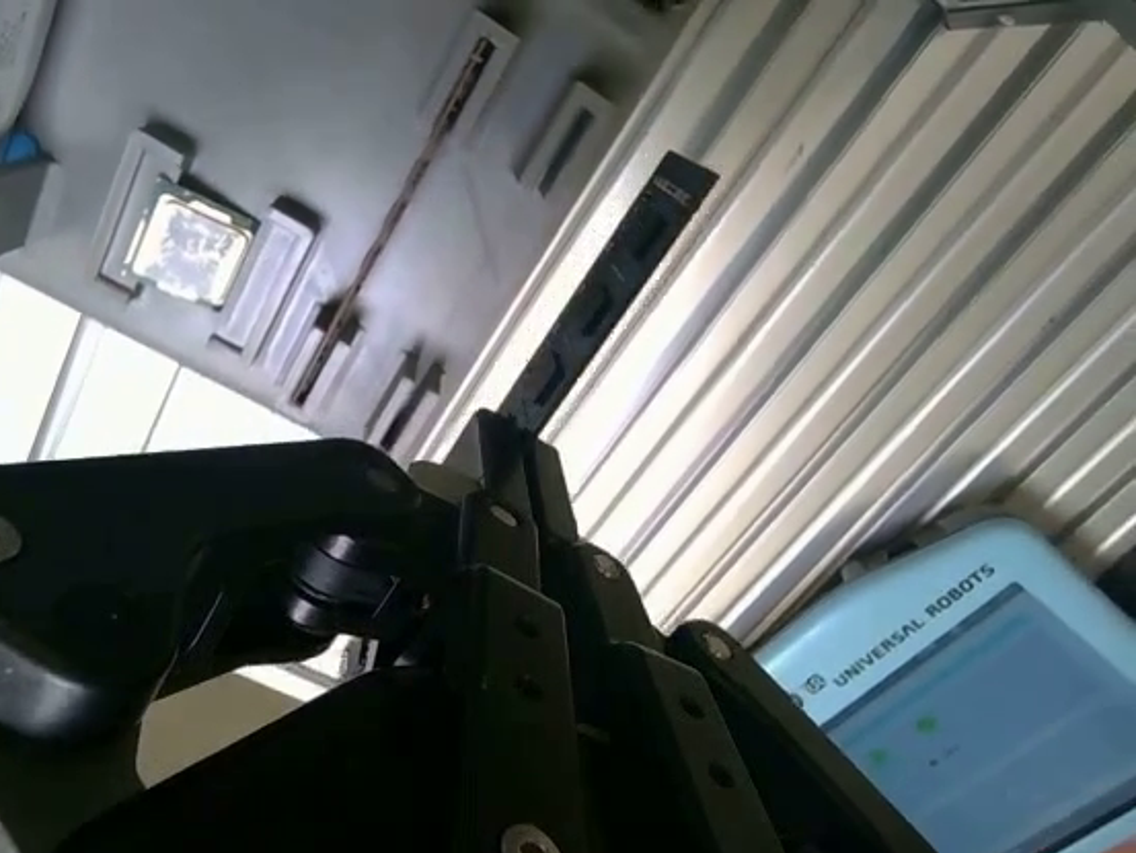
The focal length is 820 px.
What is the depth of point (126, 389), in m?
0.320
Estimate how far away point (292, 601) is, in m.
0.104
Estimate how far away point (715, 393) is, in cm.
32.2
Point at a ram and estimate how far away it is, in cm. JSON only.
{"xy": [613, 299], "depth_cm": 14.3}
